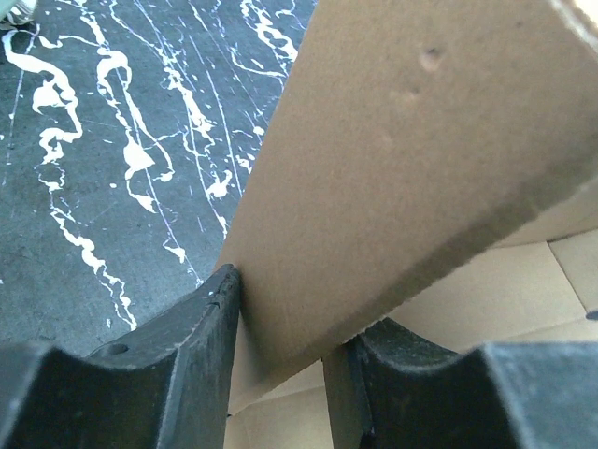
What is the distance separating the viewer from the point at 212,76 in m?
0.273

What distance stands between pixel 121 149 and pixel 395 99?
19.5 cm

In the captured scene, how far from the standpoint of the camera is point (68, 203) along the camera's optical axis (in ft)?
0.643

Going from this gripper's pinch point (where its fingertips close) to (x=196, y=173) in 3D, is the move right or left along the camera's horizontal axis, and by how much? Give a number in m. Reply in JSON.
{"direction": "left", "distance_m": 0.051}

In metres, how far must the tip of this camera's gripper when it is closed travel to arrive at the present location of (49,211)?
0.123

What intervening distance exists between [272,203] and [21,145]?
168 millimetres

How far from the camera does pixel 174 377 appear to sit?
0.059 meters

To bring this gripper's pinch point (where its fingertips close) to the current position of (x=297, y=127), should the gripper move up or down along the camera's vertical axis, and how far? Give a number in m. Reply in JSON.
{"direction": "up", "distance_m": 0.042}

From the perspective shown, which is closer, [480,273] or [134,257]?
[134,257]

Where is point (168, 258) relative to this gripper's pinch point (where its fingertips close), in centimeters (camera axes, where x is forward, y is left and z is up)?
(5.2, 5.7, 0.2)

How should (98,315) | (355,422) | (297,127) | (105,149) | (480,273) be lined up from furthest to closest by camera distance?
(480,273) > (105,149) > (98,315) > (297,127) > (355,422)

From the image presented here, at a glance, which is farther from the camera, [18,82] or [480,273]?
[480,273]

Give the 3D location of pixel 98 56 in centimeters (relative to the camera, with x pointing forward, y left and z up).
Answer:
(24.7, 12.6, 10.5)

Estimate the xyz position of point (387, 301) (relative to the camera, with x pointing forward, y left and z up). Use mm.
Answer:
(70, -15, -13)

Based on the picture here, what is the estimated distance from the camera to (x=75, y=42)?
9.68 inches

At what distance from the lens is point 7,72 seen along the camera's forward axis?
21.9 cm

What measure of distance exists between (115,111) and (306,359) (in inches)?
7.85

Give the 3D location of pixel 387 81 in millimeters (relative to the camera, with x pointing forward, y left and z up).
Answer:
(67, -14, 23)

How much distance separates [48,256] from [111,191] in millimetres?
45

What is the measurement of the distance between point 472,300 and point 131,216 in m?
0.200

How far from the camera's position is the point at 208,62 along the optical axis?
0.279 meters

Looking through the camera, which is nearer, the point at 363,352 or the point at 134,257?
the point at 363,352

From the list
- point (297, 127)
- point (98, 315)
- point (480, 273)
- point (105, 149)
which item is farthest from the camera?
point (480, 273)

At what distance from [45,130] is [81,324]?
4.31 inches

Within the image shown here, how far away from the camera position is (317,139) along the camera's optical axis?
0.286ft

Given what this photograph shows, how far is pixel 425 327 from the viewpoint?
22.7 cm

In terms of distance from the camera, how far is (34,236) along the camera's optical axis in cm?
18.3
